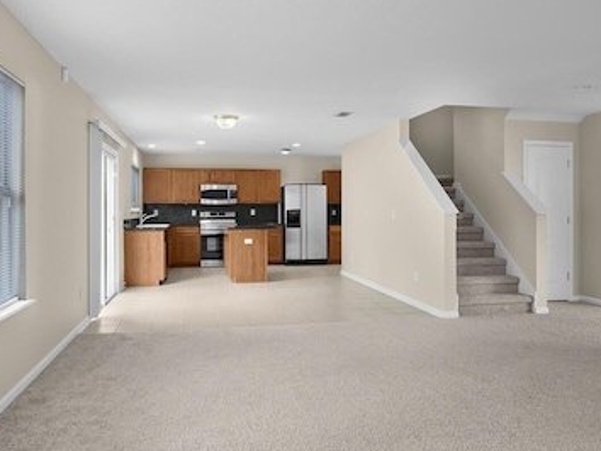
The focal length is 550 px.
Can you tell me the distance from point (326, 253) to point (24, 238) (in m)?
8.92

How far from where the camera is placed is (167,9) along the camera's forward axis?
131 inches

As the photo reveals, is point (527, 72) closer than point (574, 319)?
Yes

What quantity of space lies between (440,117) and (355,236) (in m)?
2.59

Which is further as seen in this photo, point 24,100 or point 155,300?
point 155,300

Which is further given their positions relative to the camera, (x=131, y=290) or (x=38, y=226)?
(x=131, y=290)

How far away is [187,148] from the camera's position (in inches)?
425

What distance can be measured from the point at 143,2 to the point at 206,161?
30.1 ft

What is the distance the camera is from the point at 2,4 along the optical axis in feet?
10.8

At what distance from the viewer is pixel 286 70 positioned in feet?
15.6

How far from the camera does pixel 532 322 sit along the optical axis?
239 inches

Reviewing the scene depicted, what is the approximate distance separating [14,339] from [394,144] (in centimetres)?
543

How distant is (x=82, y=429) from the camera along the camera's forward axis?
3089 millimetres

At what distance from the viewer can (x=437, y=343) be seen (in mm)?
5152

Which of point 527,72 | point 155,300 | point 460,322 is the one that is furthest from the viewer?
point 155,300

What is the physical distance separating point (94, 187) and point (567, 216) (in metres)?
6.15

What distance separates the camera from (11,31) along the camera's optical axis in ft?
11.4

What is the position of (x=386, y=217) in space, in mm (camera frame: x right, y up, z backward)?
(1274, 123, -8109)

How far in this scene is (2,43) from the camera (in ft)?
10.9

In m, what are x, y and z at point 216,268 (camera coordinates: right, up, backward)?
(-1.79, -0.91, -11.66)

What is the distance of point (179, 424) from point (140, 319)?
10.7ft

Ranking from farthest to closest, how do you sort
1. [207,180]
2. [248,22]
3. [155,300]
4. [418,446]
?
[207,180]
[155,300]
[248,22]
[418,446]

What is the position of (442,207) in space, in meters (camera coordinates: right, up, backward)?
(1.68, 0.22, -6.45)
